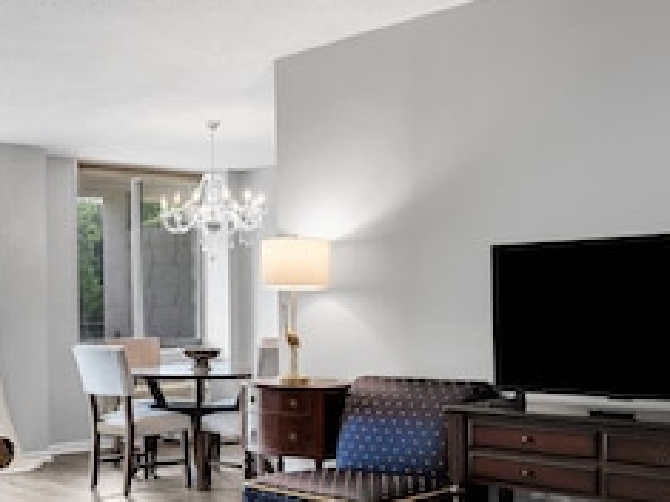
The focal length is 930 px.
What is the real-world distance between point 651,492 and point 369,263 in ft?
6.08

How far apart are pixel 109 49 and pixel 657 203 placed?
2.73 metres

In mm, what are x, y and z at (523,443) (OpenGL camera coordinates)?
(703, -749, -3706)

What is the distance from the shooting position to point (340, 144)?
495 centimetres

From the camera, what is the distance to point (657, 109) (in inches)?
156

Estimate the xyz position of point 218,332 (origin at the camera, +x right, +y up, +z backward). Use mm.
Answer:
(-1193, -819, -9218)

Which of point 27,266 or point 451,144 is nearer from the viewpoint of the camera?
point 451,144

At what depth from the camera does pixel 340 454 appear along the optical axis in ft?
14.3

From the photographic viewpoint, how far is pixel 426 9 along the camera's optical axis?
14.9 feet

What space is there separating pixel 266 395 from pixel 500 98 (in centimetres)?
178

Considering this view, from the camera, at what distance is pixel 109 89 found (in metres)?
5.70

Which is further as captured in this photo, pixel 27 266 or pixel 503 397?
pixel 27 266

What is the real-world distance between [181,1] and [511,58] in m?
1.48

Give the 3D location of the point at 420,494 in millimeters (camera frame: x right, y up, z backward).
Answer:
(332, -996, -3824)

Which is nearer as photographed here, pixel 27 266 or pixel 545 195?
pixel 545 195

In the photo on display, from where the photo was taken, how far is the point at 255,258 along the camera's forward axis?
362 inches

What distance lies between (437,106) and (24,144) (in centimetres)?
411

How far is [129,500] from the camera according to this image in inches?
227

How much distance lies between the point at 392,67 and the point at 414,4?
401 millimetres

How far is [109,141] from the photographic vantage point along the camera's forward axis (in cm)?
742

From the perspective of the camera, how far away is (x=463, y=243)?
447cm
